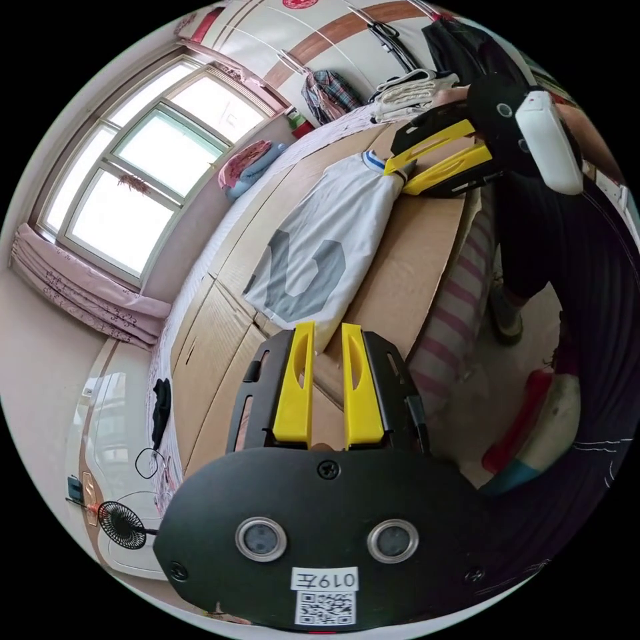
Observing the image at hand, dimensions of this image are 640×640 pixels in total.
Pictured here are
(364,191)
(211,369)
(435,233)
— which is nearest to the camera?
(435,233)

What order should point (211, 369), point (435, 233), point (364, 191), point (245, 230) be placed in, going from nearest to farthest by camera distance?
point (435, 233) < point (364, 191) < point (211, 369) < point (245, 230)

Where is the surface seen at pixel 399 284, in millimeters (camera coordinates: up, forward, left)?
(50, 221, -94)

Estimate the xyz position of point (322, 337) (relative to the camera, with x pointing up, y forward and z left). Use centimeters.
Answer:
(-1.7, 25.0, 0.2)

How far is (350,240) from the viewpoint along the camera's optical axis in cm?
27.9

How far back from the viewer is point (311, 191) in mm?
395

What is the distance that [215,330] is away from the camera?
54.2 centimetres

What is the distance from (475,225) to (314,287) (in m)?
0.283

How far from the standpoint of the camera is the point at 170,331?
1.345 m

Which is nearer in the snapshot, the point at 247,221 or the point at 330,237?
the point at 330,237

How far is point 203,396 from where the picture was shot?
443 mm

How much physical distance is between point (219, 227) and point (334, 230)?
218.1cm

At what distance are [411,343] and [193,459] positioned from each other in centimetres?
63.9

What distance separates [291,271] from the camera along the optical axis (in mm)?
338

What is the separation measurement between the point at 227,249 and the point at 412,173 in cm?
92.8

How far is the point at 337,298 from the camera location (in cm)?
25.8

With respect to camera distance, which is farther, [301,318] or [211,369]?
[211,369]

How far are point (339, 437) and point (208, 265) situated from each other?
1.475 meters

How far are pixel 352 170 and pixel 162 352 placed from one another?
1895 millimetres

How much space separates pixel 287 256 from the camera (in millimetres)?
362

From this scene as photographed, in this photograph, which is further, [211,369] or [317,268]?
[211,369]

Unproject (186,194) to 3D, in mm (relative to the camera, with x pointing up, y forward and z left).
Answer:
(1677, 1669, 1777)

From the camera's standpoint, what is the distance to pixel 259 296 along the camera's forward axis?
0.366m
